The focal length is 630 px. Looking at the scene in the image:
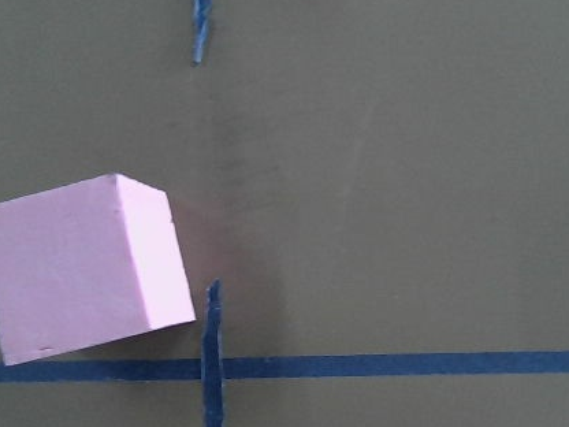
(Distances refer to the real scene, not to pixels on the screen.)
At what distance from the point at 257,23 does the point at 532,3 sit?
130 millimetres

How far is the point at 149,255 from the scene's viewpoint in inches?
10.32

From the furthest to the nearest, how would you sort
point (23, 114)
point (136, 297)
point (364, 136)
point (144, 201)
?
point (23, 114)
point (364, 136)
point (144, 201)
point (136, 297)

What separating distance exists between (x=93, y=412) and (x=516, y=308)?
0.664 ft

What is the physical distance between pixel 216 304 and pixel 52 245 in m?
0.081

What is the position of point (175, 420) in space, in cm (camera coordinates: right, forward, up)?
(-5.1, 29.5, -9.7)

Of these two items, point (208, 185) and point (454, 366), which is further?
point (208, 185)

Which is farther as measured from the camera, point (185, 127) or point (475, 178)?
point (185, 127)

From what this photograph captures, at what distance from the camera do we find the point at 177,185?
0.308m

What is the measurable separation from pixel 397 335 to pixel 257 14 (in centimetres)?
16.7

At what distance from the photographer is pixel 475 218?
0.944 ft

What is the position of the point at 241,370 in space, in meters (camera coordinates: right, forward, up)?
(-0.020, 0.294, -0.073)

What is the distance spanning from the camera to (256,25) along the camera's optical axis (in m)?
0.312

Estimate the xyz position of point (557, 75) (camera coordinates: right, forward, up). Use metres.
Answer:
(0.126, 0.290, 0.063)

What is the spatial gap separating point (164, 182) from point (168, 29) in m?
0.075

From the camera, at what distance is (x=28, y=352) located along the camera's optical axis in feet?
0.810

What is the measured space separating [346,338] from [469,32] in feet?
0.506

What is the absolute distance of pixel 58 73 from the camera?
12.70 inches

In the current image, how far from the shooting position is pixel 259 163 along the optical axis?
0.998ft

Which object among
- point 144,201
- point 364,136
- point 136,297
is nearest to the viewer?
point 136,297

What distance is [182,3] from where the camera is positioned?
0.318 m

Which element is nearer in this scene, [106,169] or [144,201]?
[144,201]

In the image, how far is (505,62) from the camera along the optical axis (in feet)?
0.964
